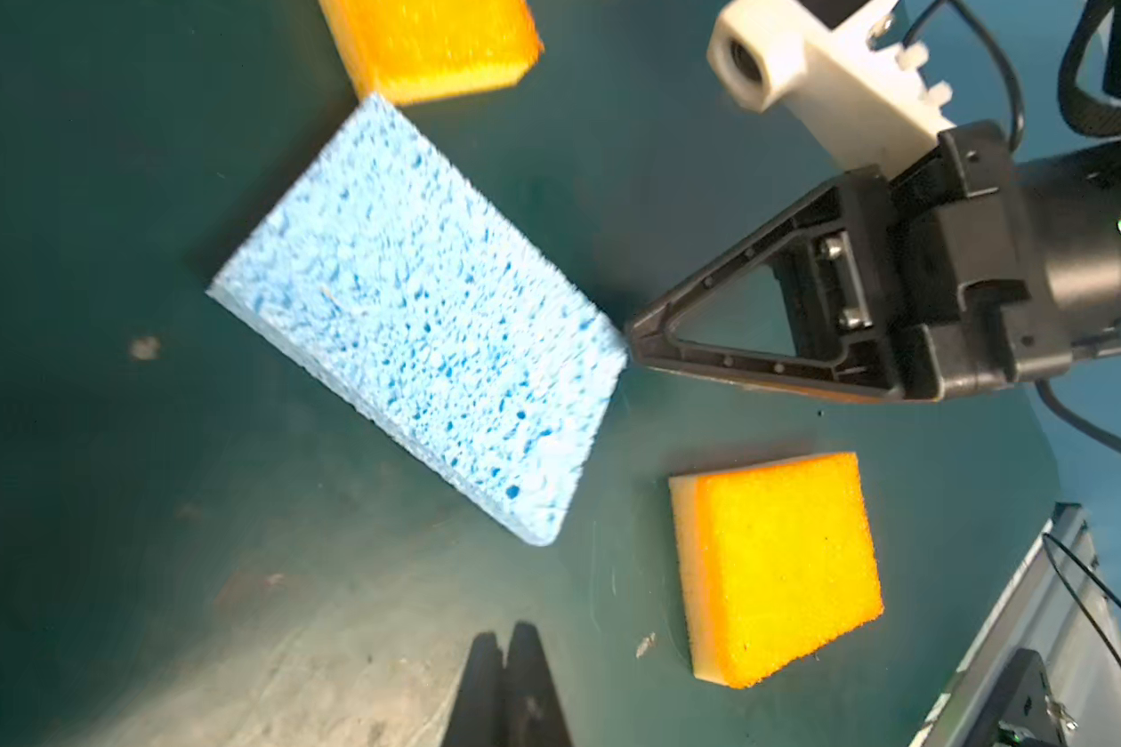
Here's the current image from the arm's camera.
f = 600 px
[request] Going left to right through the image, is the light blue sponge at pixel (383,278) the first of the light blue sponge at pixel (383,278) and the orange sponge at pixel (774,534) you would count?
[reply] yes
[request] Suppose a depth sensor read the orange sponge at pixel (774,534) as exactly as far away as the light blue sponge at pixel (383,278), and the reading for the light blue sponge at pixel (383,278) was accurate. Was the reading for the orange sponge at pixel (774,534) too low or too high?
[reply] too low
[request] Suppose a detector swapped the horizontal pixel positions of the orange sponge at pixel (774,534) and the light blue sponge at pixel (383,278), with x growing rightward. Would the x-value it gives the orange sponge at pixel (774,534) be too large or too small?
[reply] too small
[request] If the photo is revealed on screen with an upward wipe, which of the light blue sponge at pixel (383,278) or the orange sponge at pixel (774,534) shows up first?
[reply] the orange sponge
